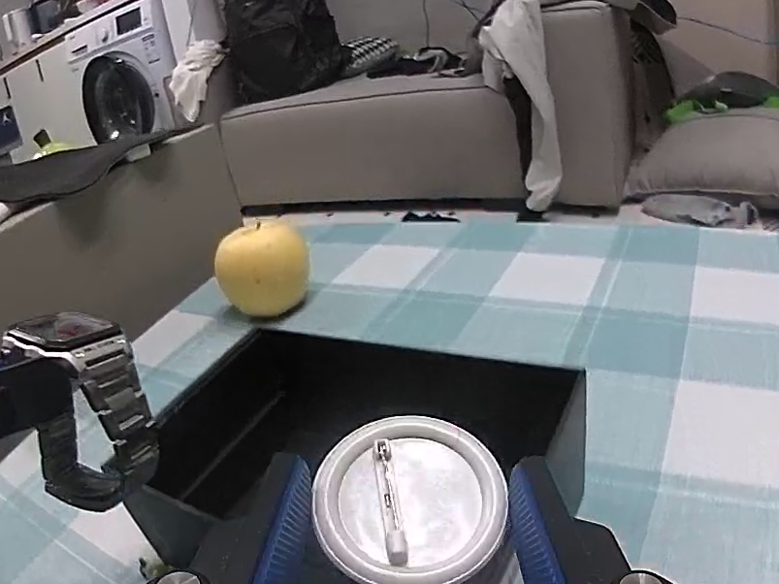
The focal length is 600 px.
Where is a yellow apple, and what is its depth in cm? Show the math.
Position in the image: (262, 260)
Edges: (214, 269), (308, 269)
Size in the image = 308 - 214 = 94 px
True size ≈ 7.4 cm
Depth = focal length · true size / size in the image = 600 · 7.4 / 94 = 47.2 cm
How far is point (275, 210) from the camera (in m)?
1.78
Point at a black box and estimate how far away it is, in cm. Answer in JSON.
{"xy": [284, 391], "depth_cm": 32.5}
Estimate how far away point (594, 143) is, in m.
1.30
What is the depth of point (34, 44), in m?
2.18
